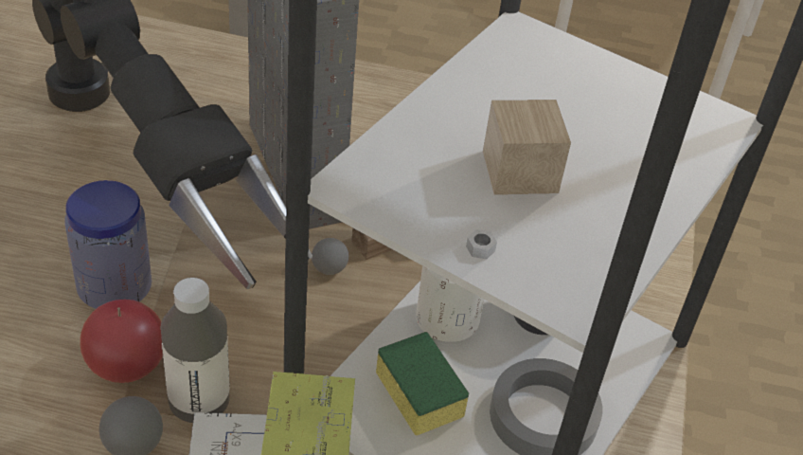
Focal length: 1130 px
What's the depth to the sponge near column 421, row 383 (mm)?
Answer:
Roughly 1068 mm from the viewpoint.
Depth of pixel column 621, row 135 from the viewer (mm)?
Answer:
951 mm or so.
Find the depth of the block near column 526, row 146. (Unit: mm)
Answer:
The depth is 853 mm.
